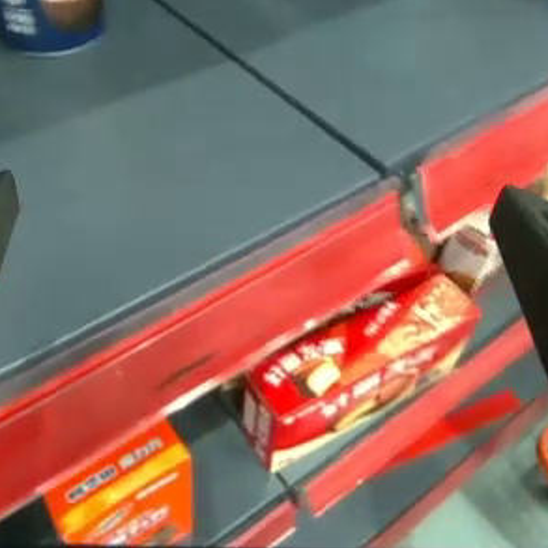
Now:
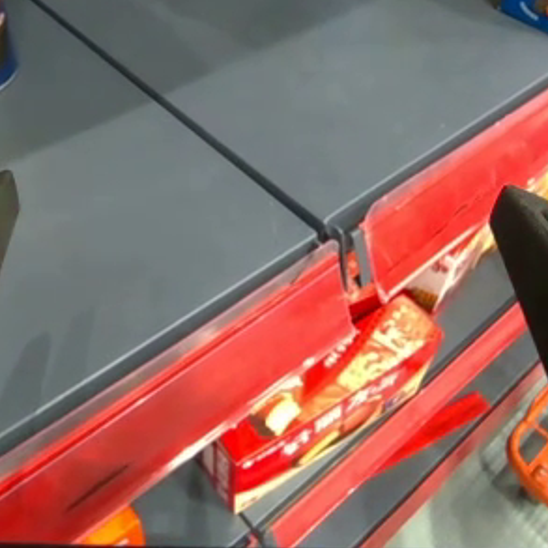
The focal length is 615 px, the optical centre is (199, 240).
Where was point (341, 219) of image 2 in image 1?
[401, 163]
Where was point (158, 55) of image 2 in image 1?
[233, 20]
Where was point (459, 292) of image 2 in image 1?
[498, 278]
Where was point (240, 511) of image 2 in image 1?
[276, 470]
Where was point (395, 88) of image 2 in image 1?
[452, 57]
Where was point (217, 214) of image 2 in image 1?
[290, 154]
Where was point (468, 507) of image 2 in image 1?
[495, 503]
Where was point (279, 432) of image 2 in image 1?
[319, 393]
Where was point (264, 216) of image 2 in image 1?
[331, 158]
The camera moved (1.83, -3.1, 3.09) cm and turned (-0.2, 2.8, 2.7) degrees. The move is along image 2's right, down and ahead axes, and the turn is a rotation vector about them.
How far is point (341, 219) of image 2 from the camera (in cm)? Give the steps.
In image 1: (401, 163)
Lens distortion: small
With the camera's turn undone = (401, 163) rotated by (0.2, -2.8, -2.7) degrees = (364, 153)
Shift in y = 153 - 219 = -66 px
Pixels from centre = 153 - 240 = -87 px
Depth = (focal length * move down - pixels from centre * move ahead) / shift = (615 * (-3.1) - (-87) * 3.09) / (-66) = (-1906.5 - (-268.83)) / (-66) = -1637.67 / (-66) = 24.8 cm
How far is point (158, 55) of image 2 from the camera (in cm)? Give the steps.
In image 1: (233, 20)
Lens distortion: small
With the camera's turn undone = (233, 20) rotated by (0.2, -2.8, -2.7) degrees = (192, 17)
Shift in y = 17 - 55 = -38 px
Pixels from centre = 17 - 240 = -223 px
Depth = (focal length * move down - pixels from centre * move ahead) / shift = (615 * (-3.1) - (-223) * 3.09) / (-38) = (-1906.5 - (-689.07)) / (-38) = -1217.43 / (-38) = 32.0 cm
